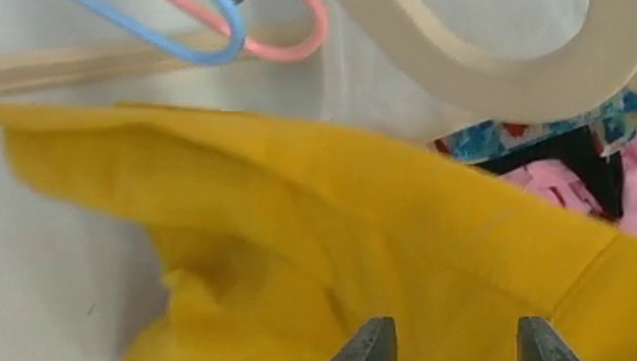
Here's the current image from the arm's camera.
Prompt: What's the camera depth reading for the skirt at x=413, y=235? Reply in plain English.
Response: It's roughly 9.4 inches from the lens.

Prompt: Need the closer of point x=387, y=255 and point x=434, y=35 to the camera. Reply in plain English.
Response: Point x=434, y=35 is in front.

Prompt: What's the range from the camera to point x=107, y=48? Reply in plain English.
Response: 21.7 inches from the camera.

